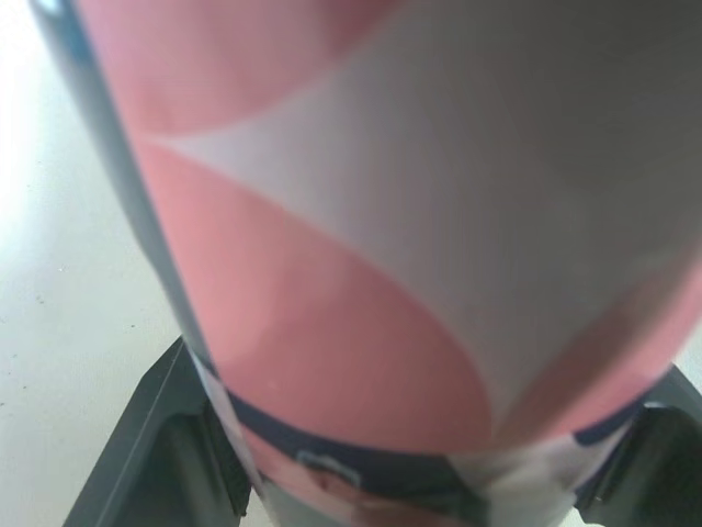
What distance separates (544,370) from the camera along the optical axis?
0.174ft

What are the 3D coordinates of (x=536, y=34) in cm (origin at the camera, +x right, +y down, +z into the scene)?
(1.7, -2.1, 3.9)

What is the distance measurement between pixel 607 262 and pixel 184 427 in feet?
0.199

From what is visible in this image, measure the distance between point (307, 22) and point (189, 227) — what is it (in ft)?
0.090

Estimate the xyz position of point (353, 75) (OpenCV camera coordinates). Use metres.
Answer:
(0.000, -0.018, 0.041)

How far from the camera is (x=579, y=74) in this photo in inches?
1.60

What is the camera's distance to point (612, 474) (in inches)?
2.62

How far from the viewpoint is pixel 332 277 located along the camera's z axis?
48 millimetres

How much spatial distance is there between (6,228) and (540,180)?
16.4 centimetres

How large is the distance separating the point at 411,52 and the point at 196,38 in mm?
22

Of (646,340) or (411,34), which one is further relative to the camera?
(646,340)

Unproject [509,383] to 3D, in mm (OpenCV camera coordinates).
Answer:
(19, 15, 53)

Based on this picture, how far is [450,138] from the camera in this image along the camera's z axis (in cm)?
4.2

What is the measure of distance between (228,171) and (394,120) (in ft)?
0.063

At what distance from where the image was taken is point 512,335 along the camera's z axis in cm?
5.0

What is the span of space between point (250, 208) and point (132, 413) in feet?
0.123

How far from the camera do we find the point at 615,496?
66mm

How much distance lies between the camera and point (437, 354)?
0.050 metres

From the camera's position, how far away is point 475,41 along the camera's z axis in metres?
0.039
